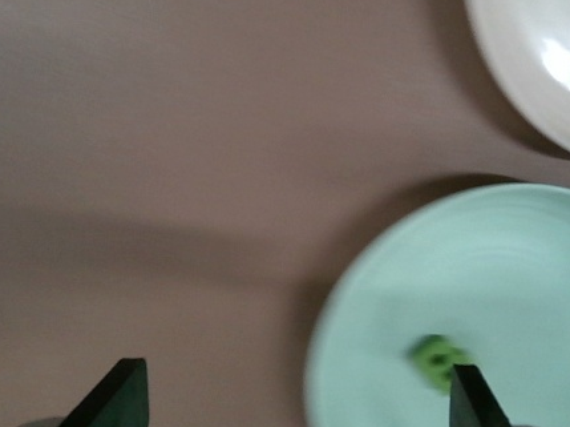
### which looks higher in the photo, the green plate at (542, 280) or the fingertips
the green plate at (542, 280)

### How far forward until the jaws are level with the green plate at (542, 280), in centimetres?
10.2 cm

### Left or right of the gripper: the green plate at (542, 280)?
right

